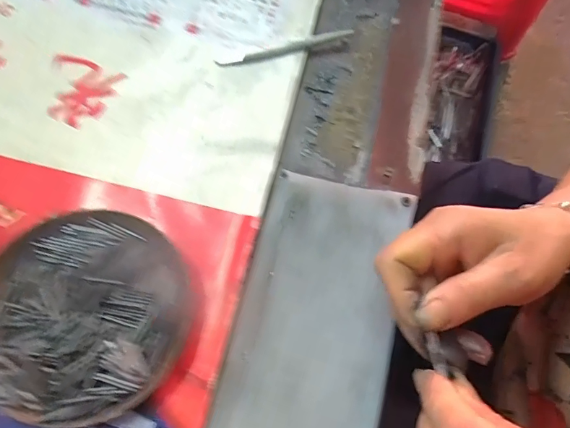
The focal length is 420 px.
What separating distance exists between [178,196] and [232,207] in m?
0.04

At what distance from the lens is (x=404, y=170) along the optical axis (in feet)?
0.95

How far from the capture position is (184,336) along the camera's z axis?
0.25 metres

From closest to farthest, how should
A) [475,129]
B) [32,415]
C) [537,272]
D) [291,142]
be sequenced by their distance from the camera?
[537,272]
[32,415]
[291,142]
[475,129]

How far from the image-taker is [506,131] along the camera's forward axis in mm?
1063

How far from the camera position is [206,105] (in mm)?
301

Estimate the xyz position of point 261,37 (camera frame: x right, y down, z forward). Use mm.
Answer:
(-17, -132, 319)

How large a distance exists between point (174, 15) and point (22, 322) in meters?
0.23

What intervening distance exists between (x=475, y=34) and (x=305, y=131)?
1.00 m

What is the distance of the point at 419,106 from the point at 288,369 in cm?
20.4

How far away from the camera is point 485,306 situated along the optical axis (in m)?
0.20

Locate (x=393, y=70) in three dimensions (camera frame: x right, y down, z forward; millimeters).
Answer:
(83, -110, 320)

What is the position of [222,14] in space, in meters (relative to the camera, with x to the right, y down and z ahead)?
(-0.047, -0.150, 0.325)

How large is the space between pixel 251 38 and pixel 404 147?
0.461ft

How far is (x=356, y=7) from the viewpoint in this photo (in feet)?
1.09

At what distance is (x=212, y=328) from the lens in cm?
25.5

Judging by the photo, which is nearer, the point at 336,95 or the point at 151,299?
the point at 151,299

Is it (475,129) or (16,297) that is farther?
(475,129)

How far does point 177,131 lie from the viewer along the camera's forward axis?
0.30 meters

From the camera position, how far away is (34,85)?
30.4cm

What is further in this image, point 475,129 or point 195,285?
point 475,129

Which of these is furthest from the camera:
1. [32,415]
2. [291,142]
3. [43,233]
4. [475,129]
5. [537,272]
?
[475,129]

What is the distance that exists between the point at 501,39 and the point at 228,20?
1017 mm
